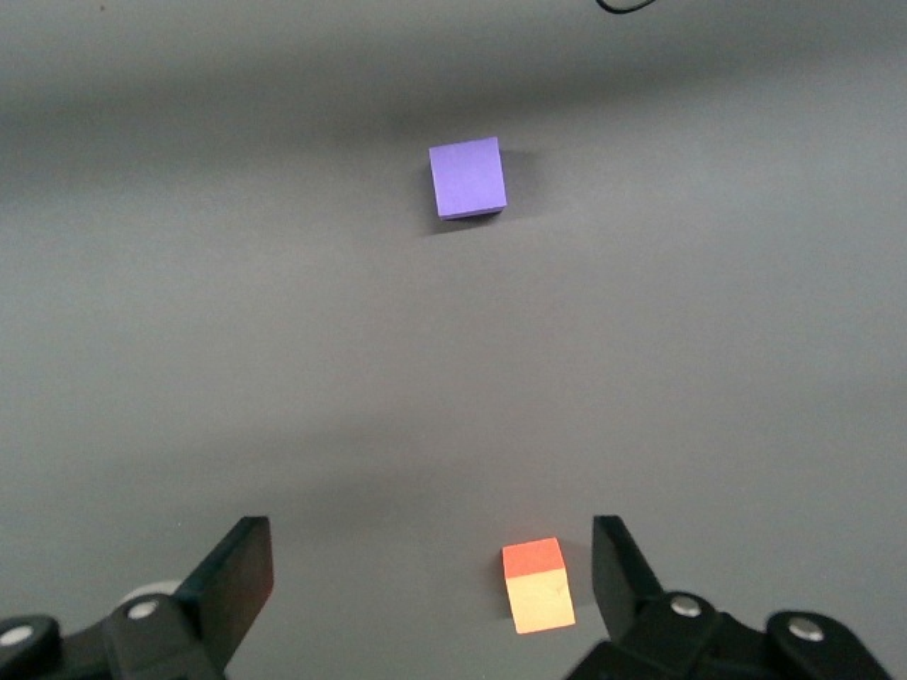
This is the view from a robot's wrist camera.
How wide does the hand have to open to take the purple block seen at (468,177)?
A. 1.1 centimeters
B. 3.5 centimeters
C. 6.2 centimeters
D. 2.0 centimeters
C
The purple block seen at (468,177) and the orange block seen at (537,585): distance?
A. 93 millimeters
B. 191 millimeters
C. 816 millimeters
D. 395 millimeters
D
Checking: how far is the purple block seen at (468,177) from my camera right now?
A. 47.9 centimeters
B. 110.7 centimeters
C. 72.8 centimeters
A
